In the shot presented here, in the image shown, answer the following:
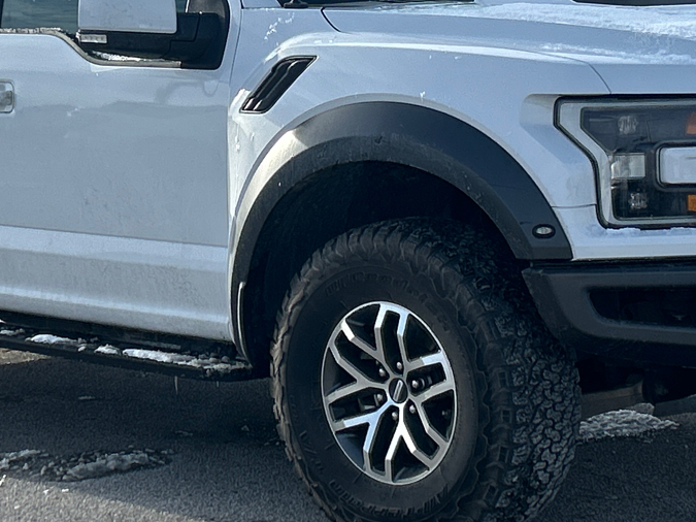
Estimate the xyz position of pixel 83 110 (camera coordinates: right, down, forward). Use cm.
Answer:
(-82, -46, 521)

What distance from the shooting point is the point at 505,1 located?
4.88m

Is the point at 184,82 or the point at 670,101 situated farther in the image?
the point at 184,82

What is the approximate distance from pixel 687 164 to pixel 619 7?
2.34ft

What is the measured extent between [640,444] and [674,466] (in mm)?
314

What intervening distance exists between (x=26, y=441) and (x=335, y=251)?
1.92m

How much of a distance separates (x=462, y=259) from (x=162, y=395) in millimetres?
2647

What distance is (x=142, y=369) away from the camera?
16.6 feet

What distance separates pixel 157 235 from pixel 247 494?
863 millimetres

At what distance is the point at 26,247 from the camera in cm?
544

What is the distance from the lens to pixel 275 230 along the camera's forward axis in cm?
484

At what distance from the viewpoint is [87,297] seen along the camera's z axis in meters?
5.33

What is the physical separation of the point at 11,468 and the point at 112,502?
0.58m

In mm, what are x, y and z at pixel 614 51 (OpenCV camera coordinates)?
(659, -521, 4238)

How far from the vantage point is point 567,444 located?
4395mm

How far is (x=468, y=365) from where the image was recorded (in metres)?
4.33

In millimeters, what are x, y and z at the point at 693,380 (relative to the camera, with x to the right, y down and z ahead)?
(915, 315, 4549)

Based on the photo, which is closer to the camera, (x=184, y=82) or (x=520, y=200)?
(x=520, y=200)

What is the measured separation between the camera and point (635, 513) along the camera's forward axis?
5.02m

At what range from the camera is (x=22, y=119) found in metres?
5.38
